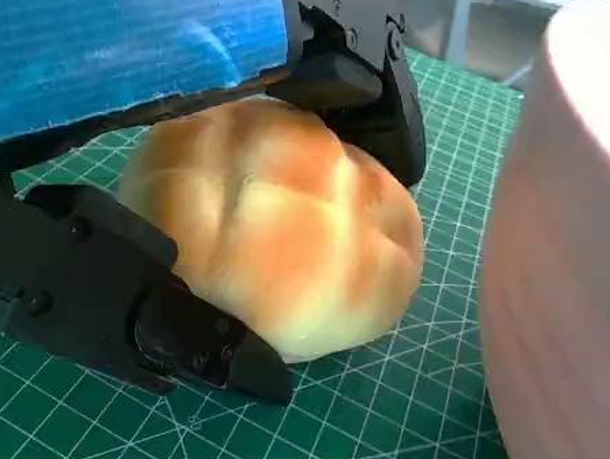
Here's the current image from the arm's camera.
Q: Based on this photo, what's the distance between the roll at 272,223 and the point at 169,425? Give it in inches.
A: about 2.1 in
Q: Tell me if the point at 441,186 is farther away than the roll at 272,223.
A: yes
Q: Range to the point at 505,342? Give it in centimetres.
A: about 9.6 cm
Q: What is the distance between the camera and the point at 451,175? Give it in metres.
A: about 0.236 m
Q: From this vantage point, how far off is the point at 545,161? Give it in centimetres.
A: about 8.2 cm
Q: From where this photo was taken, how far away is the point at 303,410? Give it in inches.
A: about 5.3 in
